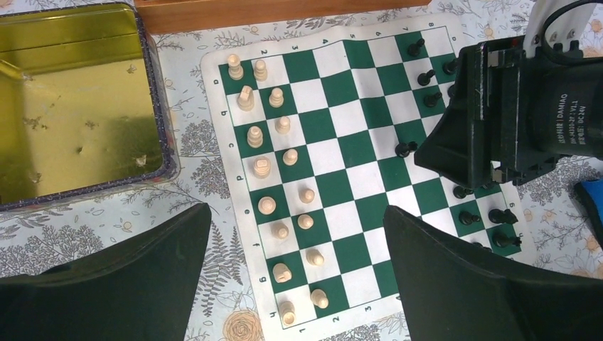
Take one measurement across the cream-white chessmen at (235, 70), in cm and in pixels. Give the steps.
Physical size ≈ 3.0 cm
Opposite edges: (234, 54), (236, 80)
Size in pixels = √((236 - 234)² + (80 - 54)²) = 26 px
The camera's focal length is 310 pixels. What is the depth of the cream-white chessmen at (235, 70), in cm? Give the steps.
Distance = focal length × physical size / size in pixels = 310 × 3.0 / 26 = 35.8 cm
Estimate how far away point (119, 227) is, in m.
0.310
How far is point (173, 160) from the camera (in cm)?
30.4
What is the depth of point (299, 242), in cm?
33.1
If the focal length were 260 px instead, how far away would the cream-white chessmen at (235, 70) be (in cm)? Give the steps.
Distance = focal length × physical size / size in pixels = 260 × 3.0 / 26 = 30.0 cm
